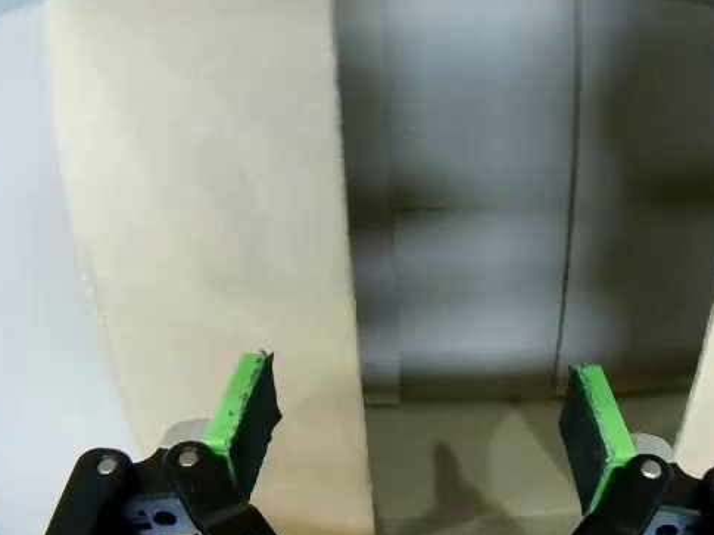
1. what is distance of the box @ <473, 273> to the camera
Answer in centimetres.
Depth: 29.6 cm.
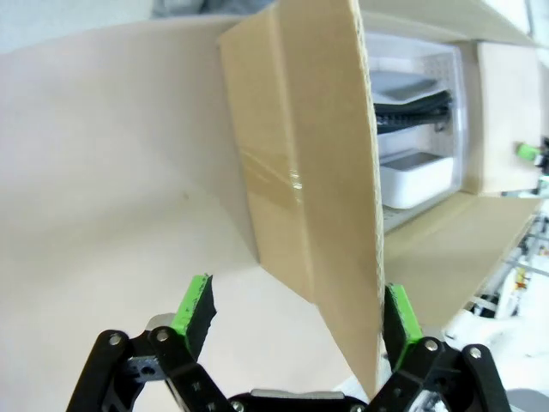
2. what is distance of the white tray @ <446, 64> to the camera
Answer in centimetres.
Depth: 36.3 cm.
